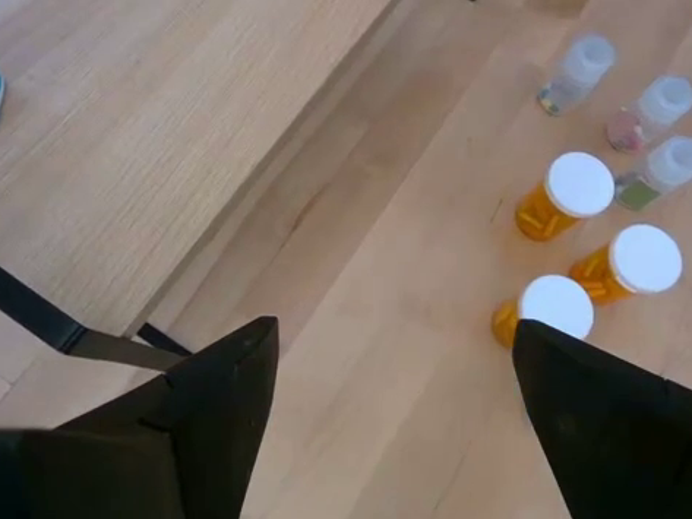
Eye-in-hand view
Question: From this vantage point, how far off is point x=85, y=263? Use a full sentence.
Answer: From where the picture was taken, point x=85, y=263 is about 186 mm away.

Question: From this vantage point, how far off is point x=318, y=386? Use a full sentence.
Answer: From where the picture was taken, point x=318, y=386 is about 319 mm away.

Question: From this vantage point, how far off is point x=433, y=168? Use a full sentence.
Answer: From where the picture was taken, point x=433, y=168 is about 371 mm away.

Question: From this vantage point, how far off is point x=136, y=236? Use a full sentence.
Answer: From where the picture was taken, point x=136, y=236 is about 192 mm away.

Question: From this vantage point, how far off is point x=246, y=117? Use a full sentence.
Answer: From where the picture was taken, point x=246, y=117 is about 212 mm away.

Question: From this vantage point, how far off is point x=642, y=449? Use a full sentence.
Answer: From where the picture was taken, point x=642, y=449 is about 63 mm away.

